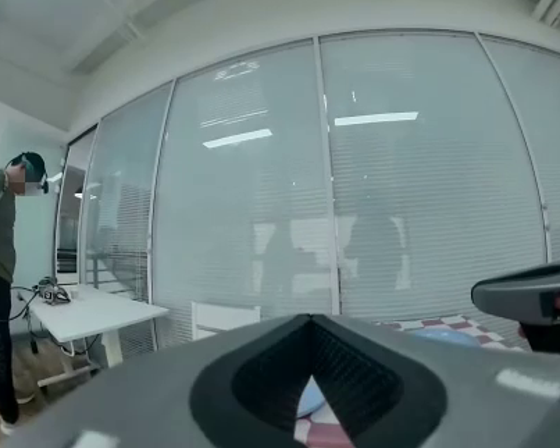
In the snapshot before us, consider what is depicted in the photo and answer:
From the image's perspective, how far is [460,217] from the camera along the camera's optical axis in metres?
0.69

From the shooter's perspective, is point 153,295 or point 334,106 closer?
point 334,106

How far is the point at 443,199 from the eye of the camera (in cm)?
72.0

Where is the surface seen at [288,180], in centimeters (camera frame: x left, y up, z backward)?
(-3.6, 19.9, -93.6)

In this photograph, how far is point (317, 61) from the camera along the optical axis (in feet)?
3.08

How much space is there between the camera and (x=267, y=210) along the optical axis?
0.95 meters

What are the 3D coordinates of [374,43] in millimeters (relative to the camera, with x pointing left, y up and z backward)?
(-500, 1010, -855)

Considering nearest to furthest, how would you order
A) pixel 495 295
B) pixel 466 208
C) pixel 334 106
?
1. pixel 495 295
2. pixel 466 208
3. pixel 334 106

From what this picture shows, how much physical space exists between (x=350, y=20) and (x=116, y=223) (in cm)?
200.3

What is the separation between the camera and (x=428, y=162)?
2.453 feet

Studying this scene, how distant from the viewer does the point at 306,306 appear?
867 millimetres

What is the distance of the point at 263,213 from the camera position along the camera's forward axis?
958 millimetres

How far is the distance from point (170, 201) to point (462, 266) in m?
1.48

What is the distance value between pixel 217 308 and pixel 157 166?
91.5 centimetres

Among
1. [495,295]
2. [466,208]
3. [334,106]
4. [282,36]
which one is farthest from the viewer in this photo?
[282,36]

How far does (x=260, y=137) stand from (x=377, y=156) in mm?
573

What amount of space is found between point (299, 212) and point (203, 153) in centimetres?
63.3

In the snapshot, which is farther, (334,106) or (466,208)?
(334,106)

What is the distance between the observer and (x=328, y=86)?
914 millimetres

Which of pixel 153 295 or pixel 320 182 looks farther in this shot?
pixel 153 295

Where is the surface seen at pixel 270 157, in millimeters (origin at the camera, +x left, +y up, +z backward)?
(50, 316, -974)

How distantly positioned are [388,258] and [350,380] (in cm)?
82.4

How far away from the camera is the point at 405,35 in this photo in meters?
0.80
